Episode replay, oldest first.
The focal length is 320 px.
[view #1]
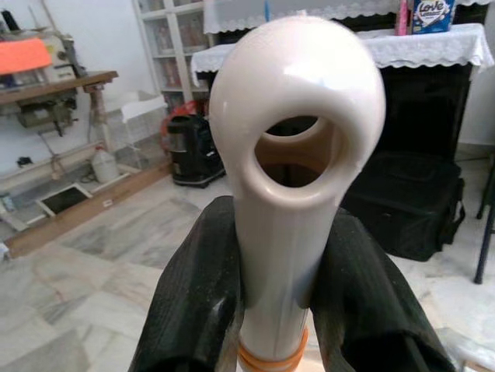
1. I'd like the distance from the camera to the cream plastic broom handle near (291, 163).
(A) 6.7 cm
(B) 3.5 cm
(A) 6.7 cm
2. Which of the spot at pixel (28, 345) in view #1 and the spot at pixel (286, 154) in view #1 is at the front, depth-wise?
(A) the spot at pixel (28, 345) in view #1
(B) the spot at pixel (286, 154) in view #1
(B) the spot at pixel (286, 154) in view #1
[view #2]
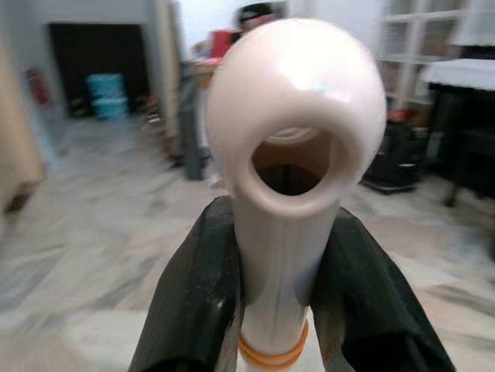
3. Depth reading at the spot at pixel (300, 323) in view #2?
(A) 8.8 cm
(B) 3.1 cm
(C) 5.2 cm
(A) 8.8 cm
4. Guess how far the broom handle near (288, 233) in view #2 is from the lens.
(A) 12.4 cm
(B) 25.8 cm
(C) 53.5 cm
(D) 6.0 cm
(D) 6.0 cm
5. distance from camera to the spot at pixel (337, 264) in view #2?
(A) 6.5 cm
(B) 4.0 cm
(A) 6.5 cm
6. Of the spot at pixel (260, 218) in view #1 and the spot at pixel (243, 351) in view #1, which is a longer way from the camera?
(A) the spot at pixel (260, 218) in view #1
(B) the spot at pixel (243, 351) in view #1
(B) the spot at pixel (243, 351) in view #1
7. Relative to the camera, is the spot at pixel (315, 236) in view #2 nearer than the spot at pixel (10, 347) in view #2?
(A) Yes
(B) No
(A) Yes
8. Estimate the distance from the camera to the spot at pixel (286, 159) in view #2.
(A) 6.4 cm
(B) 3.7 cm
(A) 6.4 cm
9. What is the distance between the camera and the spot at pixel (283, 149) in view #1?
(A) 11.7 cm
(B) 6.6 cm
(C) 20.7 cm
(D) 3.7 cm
(B) 6.6 cm
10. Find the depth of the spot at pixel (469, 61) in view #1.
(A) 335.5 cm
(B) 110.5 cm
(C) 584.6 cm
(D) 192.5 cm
(B) 110.5 cm
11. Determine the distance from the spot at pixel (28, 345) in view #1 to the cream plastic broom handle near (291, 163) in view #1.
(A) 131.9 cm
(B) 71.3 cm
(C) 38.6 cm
(A) 131.9 cm
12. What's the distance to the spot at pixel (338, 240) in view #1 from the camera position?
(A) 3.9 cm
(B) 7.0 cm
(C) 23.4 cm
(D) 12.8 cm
(B) 7.0 cm
